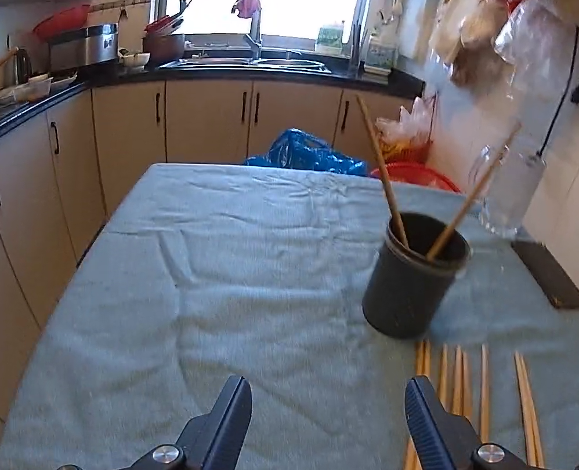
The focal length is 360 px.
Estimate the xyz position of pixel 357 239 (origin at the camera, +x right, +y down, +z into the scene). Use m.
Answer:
(0.090, 0.005, 0.471)

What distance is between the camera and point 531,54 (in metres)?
0.591

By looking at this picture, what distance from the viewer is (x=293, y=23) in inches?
70.30

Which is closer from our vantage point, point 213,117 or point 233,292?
point 233,292

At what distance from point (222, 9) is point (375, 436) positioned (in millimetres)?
2141

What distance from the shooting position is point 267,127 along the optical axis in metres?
1.481

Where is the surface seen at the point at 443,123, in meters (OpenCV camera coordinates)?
(0.557, -0.439, 1.206)

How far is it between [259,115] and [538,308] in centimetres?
130.7

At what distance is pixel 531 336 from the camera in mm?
343

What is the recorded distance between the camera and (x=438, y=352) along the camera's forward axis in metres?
0.315

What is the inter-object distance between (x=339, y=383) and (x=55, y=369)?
254 mm

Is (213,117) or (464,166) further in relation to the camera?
(213,117)

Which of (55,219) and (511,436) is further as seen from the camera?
(55,219)

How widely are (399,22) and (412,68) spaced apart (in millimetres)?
327

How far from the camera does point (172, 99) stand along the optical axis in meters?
1.389

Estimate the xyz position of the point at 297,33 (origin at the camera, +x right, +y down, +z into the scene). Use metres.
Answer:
(0.013, -1.162, 1.817)

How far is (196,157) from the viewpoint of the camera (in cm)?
153.7

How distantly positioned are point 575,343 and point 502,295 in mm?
125

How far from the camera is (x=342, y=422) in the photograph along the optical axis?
247 millimetres

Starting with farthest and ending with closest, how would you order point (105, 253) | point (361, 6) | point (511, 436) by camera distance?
point (361, 6) > point (105, 253) > point (511, 436)

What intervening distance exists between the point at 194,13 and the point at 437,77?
1.387 m

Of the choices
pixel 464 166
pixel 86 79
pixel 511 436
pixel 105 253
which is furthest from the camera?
pixel 86 79

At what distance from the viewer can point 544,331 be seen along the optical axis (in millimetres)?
352
